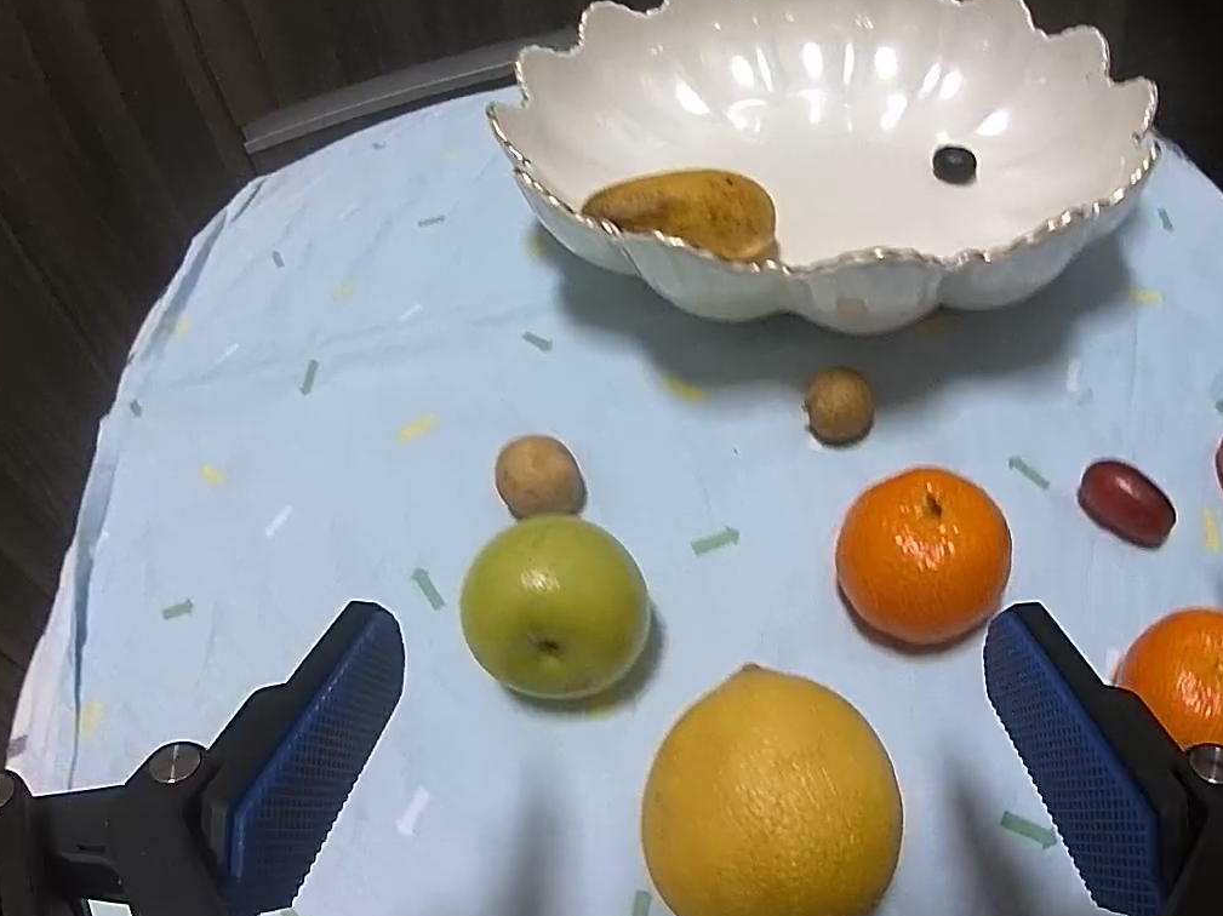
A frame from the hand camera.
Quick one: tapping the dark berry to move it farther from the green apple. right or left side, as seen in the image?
left
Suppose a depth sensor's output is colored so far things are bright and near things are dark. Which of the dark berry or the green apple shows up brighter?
the dark berry
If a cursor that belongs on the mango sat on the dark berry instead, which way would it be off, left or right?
right
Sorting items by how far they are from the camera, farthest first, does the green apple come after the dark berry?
yes
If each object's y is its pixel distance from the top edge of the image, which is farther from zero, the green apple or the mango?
the green apple
